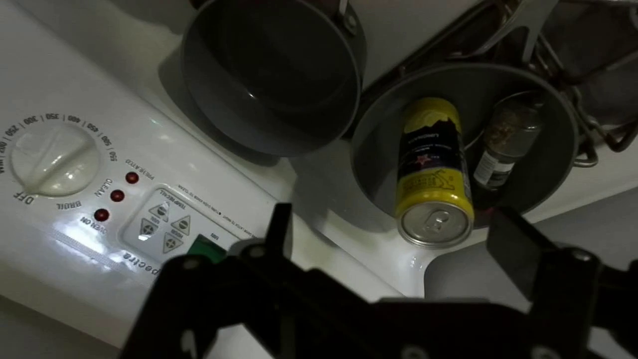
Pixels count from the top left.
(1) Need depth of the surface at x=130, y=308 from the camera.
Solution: 28.0 cm
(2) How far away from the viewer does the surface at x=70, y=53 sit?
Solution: 27.9 cm
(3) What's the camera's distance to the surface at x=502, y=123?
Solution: 32.9 cm
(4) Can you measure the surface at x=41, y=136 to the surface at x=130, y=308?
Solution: 14.0 cm
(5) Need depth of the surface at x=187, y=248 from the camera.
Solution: 30.6 cm
